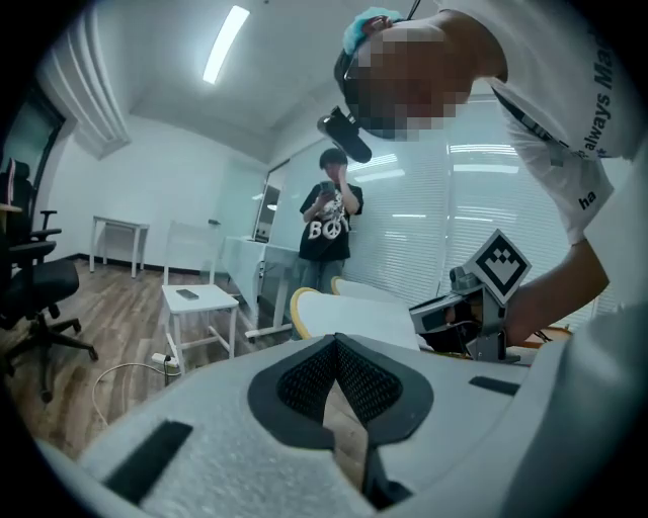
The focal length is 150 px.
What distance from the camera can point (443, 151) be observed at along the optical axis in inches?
30.99

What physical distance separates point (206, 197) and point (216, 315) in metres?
2.013

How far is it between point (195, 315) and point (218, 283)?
110.3 centimetres

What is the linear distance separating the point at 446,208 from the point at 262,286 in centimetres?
226.5

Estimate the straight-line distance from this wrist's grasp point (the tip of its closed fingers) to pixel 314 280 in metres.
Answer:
0.944

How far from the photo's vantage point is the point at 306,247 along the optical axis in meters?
1.019

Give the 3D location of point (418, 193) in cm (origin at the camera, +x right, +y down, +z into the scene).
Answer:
(61.7, -45.4, 91.1)

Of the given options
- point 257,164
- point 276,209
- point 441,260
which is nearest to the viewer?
point 441,260

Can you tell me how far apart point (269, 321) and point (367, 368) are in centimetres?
162.8

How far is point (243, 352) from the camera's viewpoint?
2.928 feet

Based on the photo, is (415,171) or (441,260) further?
(415,171)

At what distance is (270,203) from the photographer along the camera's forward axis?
2.782 meters

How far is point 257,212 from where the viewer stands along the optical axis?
2.739 metres

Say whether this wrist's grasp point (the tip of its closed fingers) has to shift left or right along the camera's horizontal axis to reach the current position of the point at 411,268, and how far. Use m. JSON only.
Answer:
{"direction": "right", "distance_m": 0.522}

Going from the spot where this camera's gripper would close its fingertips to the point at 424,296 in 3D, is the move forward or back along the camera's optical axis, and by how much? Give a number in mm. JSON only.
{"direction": "forward", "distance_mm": 716}

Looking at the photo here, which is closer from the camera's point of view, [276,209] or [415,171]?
[415,171]

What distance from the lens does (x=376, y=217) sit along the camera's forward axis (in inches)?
43.78

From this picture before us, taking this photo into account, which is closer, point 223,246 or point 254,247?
point 254,247

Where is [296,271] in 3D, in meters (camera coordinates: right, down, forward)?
(-0.247, 0.091, 1.141)

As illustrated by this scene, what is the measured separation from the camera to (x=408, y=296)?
0.896 metres

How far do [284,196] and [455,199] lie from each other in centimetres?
202.9

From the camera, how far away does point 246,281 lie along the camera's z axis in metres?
0.987

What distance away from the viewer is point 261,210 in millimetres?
2748

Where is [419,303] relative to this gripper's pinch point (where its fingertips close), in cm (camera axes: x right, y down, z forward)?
(55.3, 21.4, 73.2)

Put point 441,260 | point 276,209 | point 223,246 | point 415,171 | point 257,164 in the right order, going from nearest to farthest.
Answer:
1. point 441,260
2. point 415,171
3. point 223,246
4. point 276,209
5. point 257,164

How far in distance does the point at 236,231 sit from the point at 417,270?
2839 millimetres

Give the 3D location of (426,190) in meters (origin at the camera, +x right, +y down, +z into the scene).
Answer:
(0.662, -0.468, 0.875)
